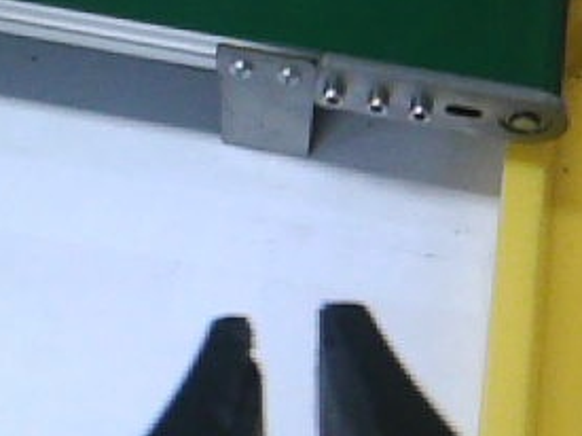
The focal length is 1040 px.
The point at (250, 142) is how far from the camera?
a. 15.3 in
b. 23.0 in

a.

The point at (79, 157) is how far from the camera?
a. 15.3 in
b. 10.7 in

a.

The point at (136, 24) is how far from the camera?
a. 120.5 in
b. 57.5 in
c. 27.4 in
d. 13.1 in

d.

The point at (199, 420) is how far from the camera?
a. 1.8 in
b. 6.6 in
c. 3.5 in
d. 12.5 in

c.

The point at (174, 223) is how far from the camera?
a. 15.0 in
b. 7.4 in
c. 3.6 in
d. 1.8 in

a.

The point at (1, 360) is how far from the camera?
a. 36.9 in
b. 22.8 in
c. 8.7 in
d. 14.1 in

d.

